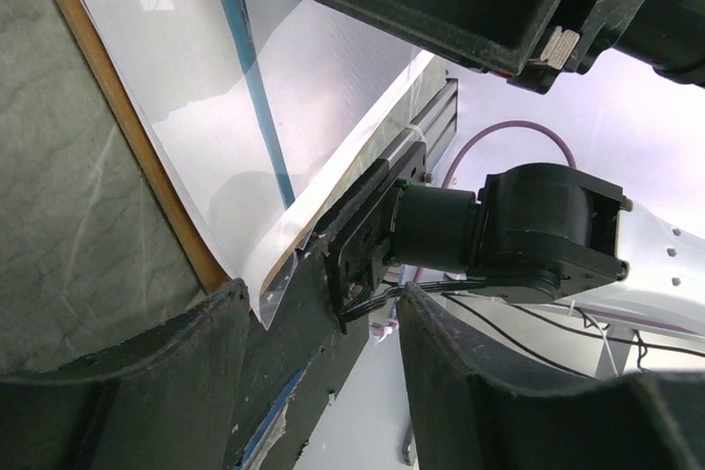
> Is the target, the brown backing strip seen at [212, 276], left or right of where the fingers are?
left
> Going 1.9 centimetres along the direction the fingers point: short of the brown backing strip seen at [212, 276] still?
no
